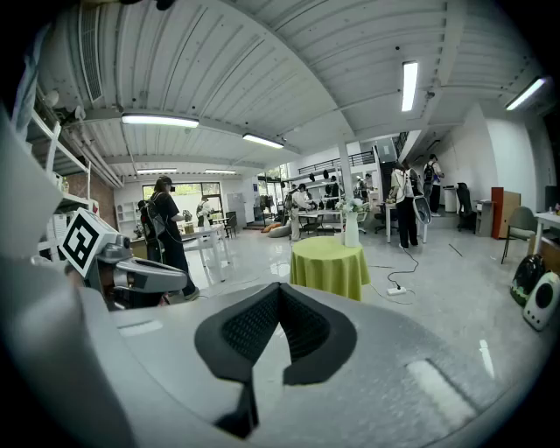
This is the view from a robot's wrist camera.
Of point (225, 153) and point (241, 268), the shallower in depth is point (241, 268).
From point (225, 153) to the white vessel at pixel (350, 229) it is 4.2 metres.
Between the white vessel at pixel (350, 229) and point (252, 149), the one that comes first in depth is the white vessel at pixel (350, 229).
